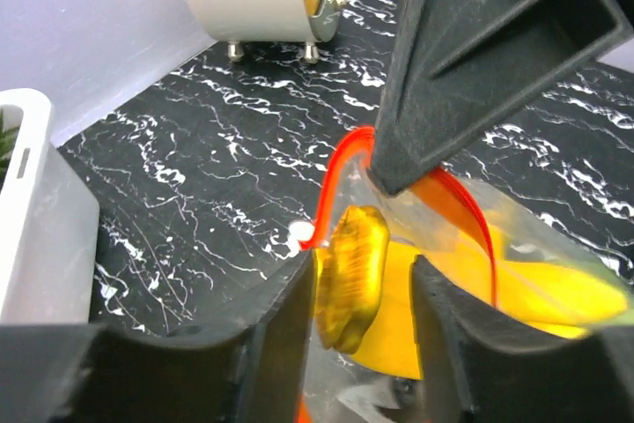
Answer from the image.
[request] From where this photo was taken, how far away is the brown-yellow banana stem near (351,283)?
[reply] Maybe 12.9 cm.
